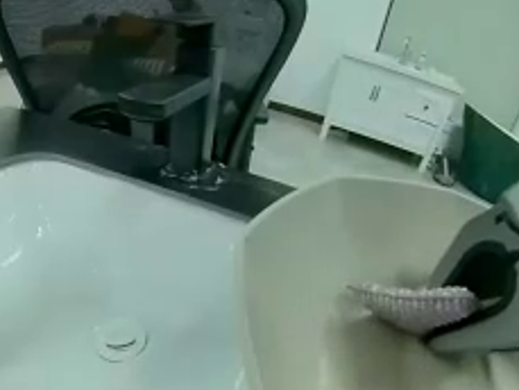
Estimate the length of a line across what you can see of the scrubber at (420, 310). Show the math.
Real size ≈ 7.2 cm
Edges: (365, 309), (474, 312)
Size in pixels = √((474 − 365)² + (312 − 309)²) = 109 px
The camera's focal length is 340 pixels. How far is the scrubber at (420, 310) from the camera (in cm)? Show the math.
Depth = focal length × real size ÷ size in pixels = 340 × 7.2 ÷ 109 = 22.5 cm
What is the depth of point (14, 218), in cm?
34.1
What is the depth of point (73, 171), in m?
0.381
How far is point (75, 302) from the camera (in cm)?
35.1
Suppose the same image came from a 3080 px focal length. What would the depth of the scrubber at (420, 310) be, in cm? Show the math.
Depth = focal length × real size ÷ size in pixels = 3080 × 7.2 ÷ 109 = 203.4 cm
